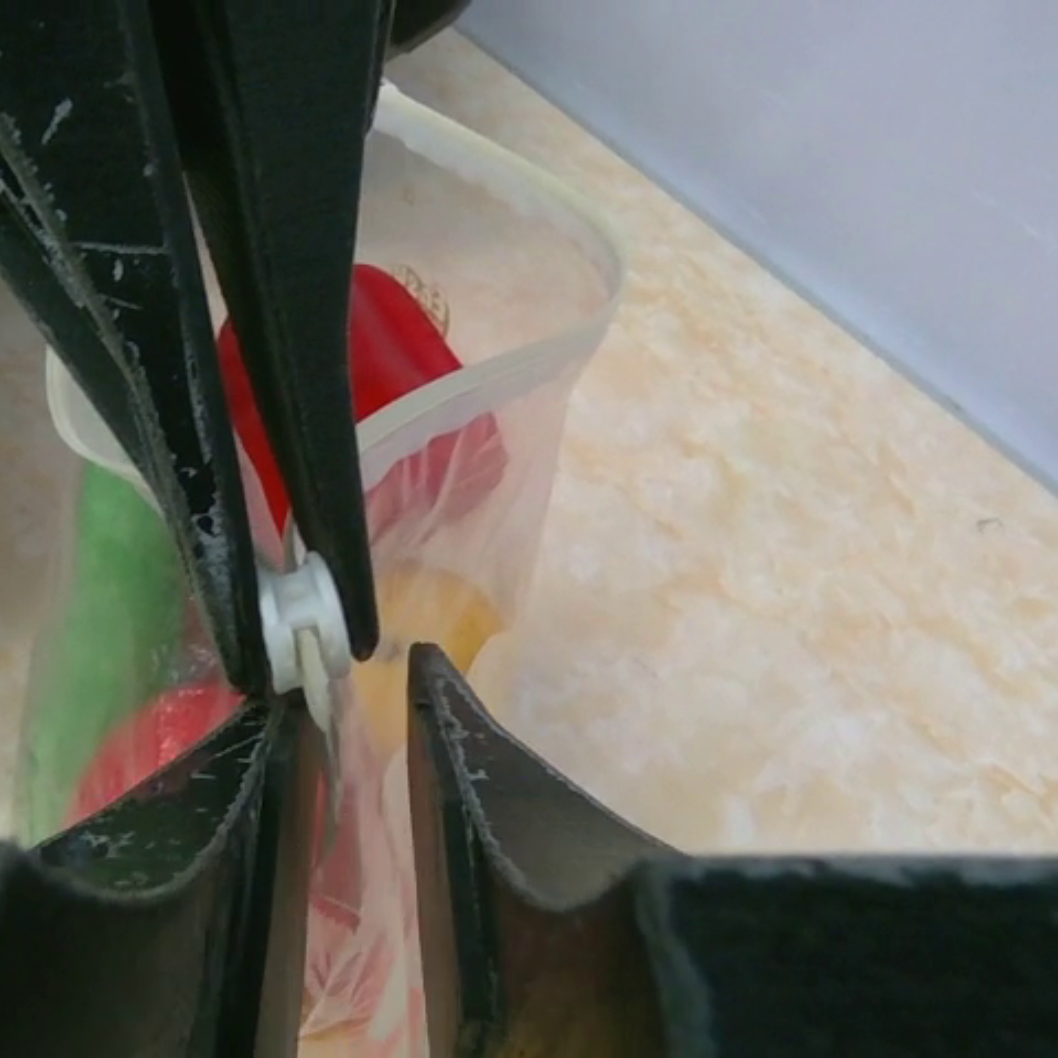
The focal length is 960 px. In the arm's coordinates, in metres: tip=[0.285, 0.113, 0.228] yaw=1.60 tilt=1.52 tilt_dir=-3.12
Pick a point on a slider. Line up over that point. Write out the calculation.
Slider: at (307, 624)
Where the gripper would land: (275, 985)
Offset right in the picture ≈ -0.010 m (measured in the arm's xy plane; from this camera angle, the point appears right of the landing spot)
Offset up in the picture ≈ -0.013 m (measured in the arm's xy plane; from this camera angle, the point appears above the landing spot)
Picture right, in the arm's axes = (cos(yaw), sin(yaw)) = (cos(1.60), sin(1.60)) = (-0.029, 1.000)
Picture up, in the arm's axes = (-sin(yaw), cos(yaw)) = (-1.000, -0.029)
Move = offset right · picture right + offset up · picture up = -0.010 · (-0.029, 1.000) + (-0.013) · (-1.000, -0.029) = (0.013, -0.010) m
New position = tip + move = (0.285, 0.113) + (0.013, -0.010) = (0.298, 0.103) m
Distance to move = √(0.013² + (-0.010)²) = 0.016 m
Lined up to begin with (within 0.02 m)? 0.016 < 0.02, so yes
